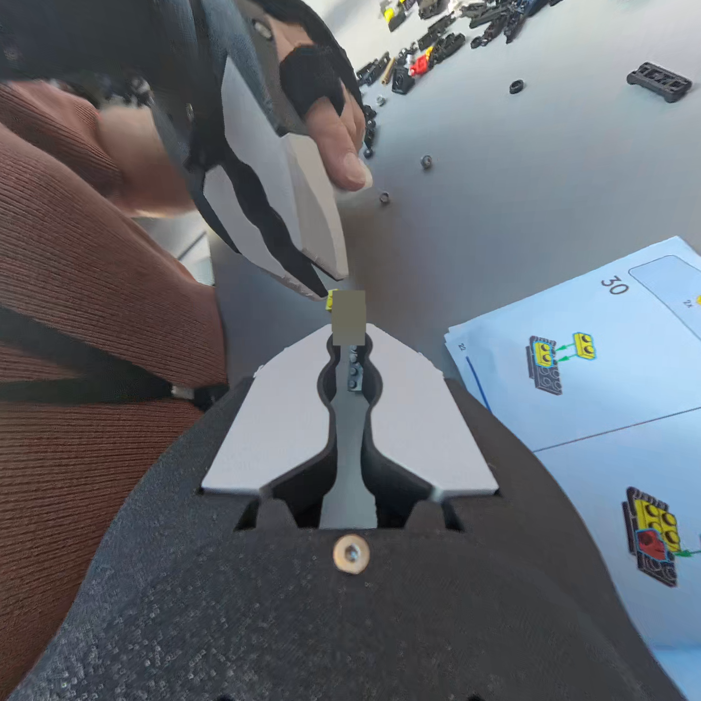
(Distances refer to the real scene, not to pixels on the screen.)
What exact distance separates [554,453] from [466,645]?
3.80 inches

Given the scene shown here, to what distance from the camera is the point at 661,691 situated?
40 millimetres

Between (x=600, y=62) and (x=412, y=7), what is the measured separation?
0.21m

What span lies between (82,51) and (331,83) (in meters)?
0.11

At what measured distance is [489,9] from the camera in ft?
0.72

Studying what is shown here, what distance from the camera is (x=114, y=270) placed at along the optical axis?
0.20 meters

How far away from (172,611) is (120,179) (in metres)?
0.36

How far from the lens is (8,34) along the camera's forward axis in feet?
0.35

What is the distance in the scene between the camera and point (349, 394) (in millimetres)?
190

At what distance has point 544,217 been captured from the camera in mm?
160

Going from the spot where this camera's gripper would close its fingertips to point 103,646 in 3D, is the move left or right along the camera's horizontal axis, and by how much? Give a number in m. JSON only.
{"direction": "left", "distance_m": 0.033}

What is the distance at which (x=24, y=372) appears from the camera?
15.3cm

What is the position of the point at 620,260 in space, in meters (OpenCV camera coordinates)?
(0.123, -0.041, 0.134)

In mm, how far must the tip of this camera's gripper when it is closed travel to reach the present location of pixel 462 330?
63

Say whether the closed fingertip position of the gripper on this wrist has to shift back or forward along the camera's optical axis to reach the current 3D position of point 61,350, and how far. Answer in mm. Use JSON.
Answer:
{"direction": "forward", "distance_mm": 23}

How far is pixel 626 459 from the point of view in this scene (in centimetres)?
10.3

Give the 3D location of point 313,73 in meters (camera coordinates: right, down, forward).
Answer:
(-0.015, -0.115, 0.122)

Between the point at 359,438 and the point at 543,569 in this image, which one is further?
the point at 359,438

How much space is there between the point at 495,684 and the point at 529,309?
0.14m

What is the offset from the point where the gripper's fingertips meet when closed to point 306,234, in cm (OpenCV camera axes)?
(-1.7, -3.7, -2.3)

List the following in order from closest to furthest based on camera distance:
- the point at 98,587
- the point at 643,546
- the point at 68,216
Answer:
the point at 98,587, the point at 643,546, the point at 68,216

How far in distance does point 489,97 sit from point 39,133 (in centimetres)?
33.7

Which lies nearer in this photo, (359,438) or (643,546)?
(643,546)

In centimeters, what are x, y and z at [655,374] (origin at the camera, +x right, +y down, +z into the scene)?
(11.2, 0.9, 10.8)

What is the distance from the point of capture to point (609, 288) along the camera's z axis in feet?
0.42

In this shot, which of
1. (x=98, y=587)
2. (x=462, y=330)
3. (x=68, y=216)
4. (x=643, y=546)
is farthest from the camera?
(x=68, y=216)

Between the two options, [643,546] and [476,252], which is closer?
[643,546]
